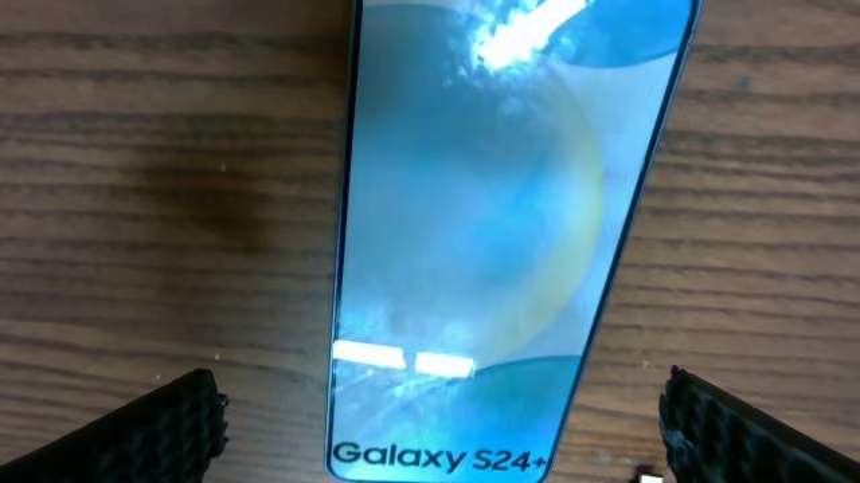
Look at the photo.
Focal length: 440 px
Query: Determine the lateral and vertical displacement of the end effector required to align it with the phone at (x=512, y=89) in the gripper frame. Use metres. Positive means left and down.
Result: [-0.019, -0.060]
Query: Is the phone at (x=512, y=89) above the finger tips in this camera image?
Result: yes
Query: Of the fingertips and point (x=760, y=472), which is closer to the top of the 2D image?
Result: the fingertips
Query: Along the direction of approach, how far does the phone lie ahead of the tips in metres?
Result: 0.032
